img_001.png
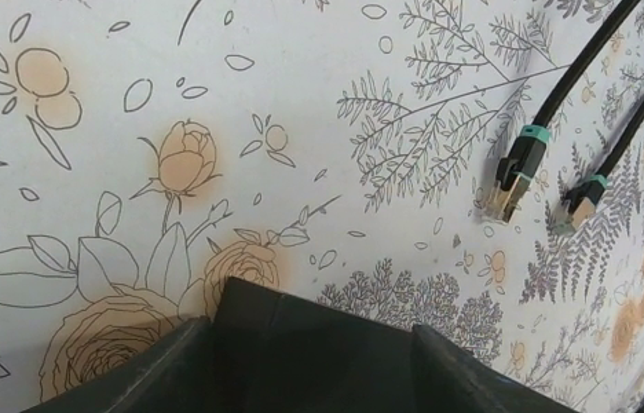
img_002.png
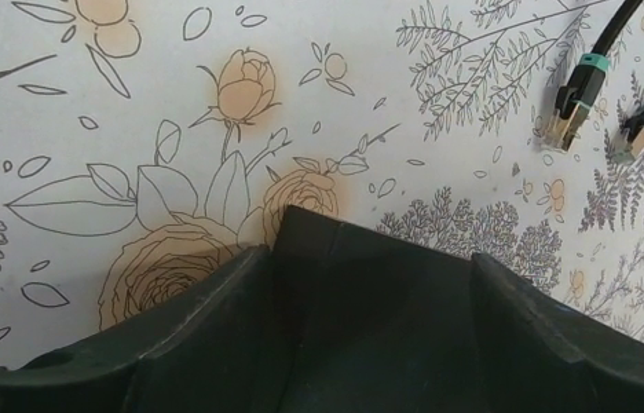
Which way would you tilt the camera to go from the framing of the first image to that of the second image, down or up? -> down
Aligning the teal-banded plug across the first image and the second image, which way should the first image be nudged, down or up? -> up
